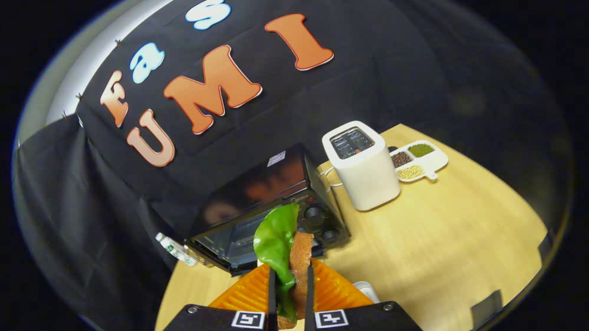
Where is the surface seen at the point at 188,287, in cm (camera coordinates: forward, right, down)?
(46.1, -37.1, 47.9)

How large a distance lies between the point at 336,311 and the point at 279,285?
57mm

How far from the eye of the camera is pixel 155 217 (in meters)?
0.936

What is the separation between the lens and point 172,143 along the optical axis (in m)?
0.752

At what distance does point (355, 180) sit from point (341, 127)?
0.767ft

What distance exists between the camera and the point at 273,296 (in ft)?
0.268

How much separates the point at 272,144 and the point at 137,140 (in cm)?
71.7

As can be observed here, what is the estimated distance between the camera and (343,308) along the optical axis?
67mm

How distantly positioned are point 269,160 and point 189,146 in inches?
19.21

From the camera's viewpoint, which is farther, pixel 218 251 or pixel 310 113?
pixel 310 113

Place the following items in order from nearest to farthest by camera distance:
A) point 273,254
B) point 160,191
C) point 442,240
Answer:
point 273,254
point 442,240
point 160,191

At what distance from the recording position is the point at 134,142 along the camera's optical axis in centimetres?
74.6

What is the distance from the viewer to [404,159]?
18.85 inches

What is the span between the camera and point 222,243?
16.59 inches

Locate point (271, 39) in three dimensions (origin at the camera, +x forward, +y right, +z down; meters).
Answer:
(0.557, -0.077, -0.534)

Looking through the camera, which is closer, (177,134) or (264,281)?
(264,281)

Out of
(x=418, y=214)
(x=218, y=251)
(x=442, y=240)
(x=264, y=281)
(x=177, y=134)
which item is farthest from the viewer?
(x=177, y=134)

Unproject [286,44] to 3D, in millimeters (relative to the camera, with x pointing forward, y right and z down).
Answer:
(569, -25, -507)

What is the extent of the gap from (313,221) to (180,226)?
110.2 centimetres

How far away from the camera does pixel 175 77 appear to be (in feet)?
1.977

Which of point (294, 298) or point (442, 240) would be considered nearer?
point (294, 298)

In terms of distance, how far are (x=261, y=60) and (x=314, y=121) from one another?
0.339m

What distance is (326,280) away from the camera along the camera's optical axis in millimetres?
98
